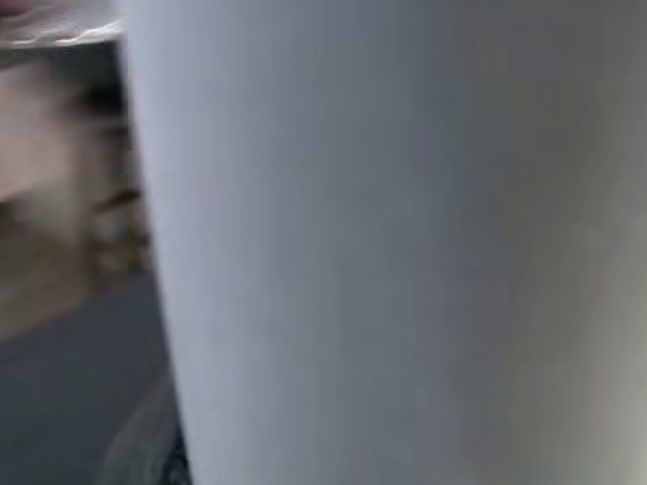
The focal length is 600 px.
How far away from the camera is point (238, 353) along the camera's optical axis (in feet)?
0.200

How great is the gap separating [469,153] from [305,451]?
0.035m

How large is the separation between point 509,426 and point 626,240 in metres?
0.020

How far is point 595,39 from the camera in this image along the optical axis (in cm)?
4.2

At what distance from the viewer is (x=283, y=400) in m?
0.061

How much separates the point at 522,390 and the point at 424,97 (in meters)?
0.028

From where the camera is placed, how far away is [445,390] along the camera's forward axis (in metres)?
0.056

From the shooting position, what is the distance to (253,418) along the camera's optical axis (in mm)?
63

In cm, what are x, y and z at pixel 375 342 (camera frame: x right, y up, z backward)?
(0.5, -0.9, -5.5)

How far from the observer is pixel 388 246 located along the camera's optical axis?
50mm

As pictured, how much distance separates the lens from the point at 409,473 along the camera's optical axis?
6.1cm

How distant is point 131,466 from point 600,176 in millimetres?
54

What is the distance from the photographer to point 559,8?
42 mm

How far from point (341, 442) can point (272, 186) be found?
27mm

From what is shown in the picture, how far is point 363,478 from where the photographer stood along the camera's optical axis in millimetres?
62

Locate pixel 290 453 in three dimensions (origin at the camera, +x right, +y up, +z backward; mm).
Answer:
(-3, -22, -63)

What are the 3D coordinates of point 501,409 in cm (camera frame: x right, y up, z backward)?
(1.6, -1.5, -5.6)
